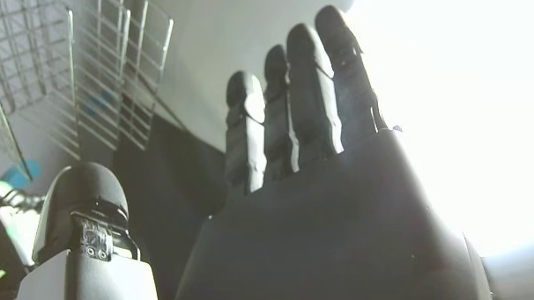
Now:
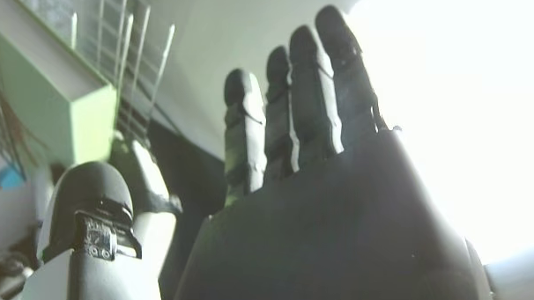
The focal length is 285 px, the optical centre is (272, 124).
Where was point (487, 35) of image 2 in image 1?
[498, 21]
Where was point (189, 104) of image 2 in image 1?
[192, 98]
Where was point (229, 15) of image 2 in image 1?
[230, 7]
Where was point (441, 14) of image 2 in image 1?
[449, 0]
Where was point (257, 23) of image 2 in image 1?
[259, 14]
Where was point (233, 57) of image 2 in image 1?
[235, 50]
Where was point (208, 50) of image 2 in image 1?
[209, 43]
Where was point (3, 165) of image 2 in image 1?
[11, 164]
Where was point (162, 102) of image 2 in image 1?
[165, 97]
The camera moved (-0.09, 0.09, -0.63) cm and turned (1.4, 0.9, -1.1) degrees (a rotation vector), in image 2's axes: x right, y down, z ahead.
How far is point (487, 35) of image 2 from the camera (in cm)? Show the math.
In image 1: (498, 21)
Lens distortion: small
Corrected for the turn = (498, 21) rotated by (-1.4, -0.9, 1.1) degrees = (491, 34)
Shift in x = 491 - 487 = 4 px, too small to triangulate
Depth by eye: about 30.8 cm
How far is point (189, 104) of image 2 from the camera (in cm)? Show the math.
In image 1: (192, 98)
Lens distortion: small
Corrected for the turn = (192, 98) rotated by (-1.4, -0.9, 1.1) degrees = (188, 103)
Shift in x = 188 - 189 = -1 px, too small to triangulate
Depth by eye: about 49.2 cm
